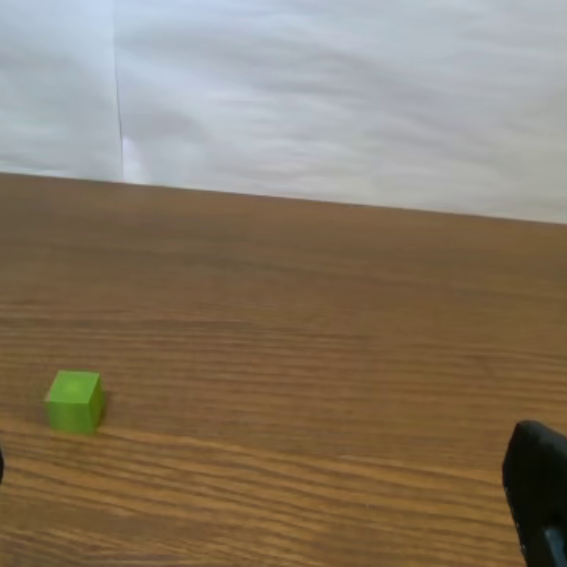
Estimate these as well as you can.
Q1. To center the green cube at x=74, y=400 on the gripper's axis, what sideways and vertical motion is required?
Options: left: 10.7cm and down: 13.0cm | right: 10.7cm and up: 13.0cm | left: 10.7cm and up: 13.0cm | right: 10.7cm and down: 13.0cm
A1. left: 10.7cm and down: 13.0cm

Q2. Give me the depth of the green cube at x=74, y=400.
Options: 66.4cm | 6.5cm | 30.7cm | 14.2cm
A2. 30.7cm

